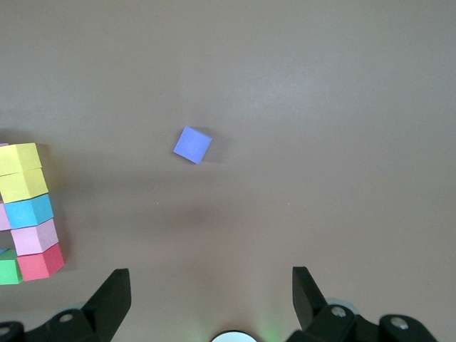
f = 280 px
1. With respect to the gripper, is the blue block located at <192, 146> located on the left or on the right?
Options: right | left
left
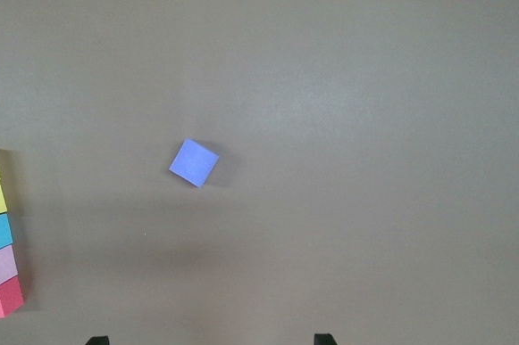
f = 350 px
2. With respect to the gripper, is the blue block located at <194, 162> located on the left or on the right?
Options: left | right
left
